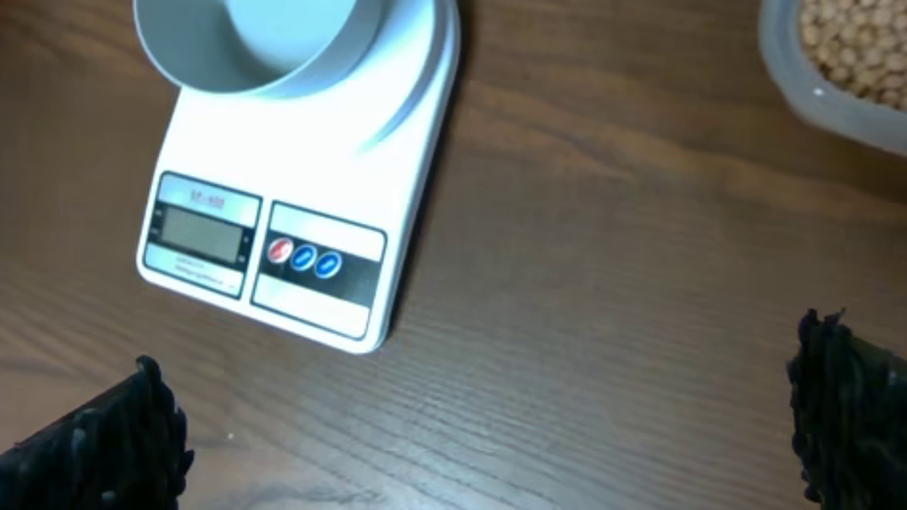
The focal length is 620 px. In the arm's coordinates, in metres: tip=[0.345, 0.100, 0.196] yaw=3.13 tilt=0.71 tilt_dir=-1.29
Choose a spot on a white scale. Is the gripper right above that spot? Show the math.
White scale: pixel (288, 173)
Where the gripper would land: (573, 358)
Gap right in the picture ≈ -0.139 m
Gap up in the picture ≈ 0.090 m
Picture right, in the arm's axes = (cos(yaw), sin(yaw)) = (cos(3.13), sin(3.13)) = (-1.000, 0.012)
Picture up, in the arm's axes = (-sin(yaw), cos(yaw)) = (-0.012, -1.000)
Move = gap right × picture right + gap up × picture up = -0.139 × (-1.000, 0.012) + 0.090 × (-0.012, -1.000) = (0.138, -0.092) m
Goal = tip + move = (0.345, 0.100) + (0.138, -0.092) = (0.483, 0.008) m
Distance to move = √(0.138² + (-0.092)²) = 0.166 m
Lined up (within 0.02 m)? 0.166 ≥ 0.02, so no
